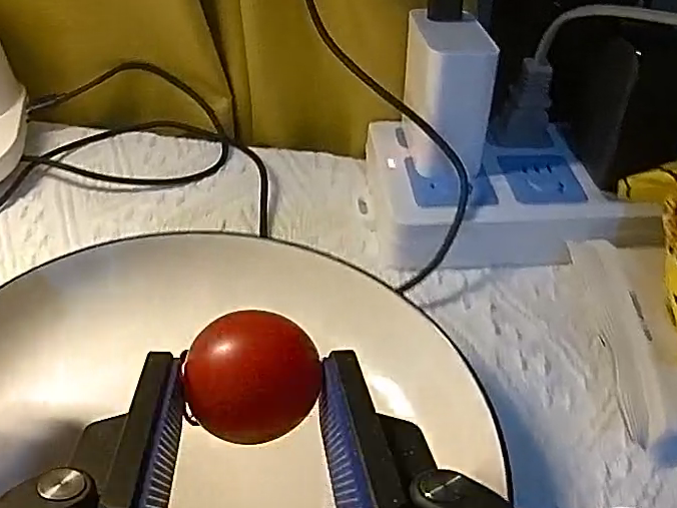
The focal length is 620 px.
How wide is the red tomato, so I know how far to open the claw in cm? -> 2.7 centimeters
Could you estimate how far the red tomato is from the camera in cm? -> 11.3 centimeters
